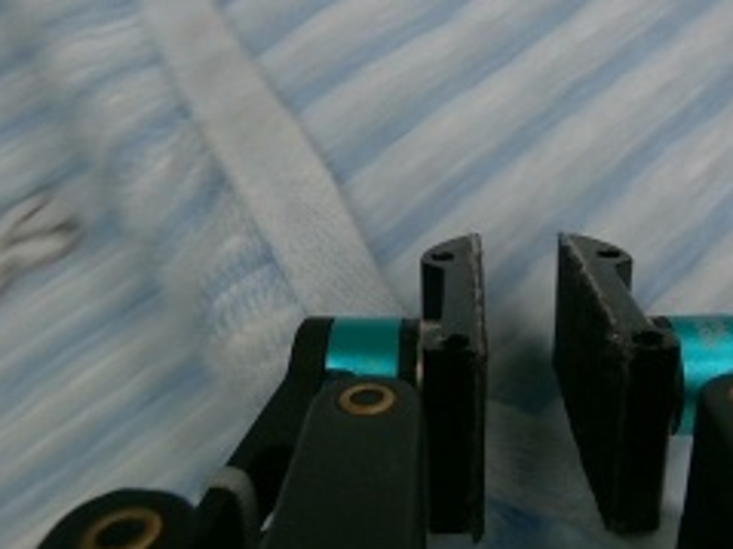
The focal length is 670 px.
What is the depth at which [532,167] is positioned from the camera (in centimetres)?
13.1

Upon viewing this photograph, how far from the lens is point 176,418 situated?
4.67 inches

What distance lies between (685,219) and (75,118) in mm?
131

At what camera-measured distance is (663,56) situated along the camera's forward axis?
0.456 ft

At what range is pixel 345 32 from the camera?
15.5cm

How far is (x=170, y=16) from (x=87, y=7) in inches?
0.86

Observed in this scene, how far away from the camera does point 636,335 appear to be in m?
0.068

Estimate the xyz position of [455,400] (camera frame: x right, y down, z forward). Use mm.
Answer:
(10, 14, 72)

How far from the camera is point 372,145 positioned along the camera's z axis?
0.139 meters

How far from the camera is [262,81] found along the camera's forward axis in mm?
152

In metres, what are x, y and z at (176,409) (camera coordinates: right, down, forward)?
(-0.032, 0.023, 0.120)

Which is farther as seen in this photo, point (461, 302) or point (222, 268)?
point (222, 268)

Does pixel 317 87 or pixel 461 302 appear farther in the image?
pixel 317 87

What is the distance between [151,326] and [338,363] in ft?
0.207

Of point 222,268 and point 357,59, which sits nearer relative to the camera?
point 222,268

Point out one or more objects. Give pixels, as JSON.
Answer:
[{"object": "white band", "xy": [243, 164]}]

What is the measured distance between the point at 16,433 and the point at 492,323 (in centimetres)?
8.4

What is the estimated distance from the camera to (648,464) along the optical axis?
2.75 inches
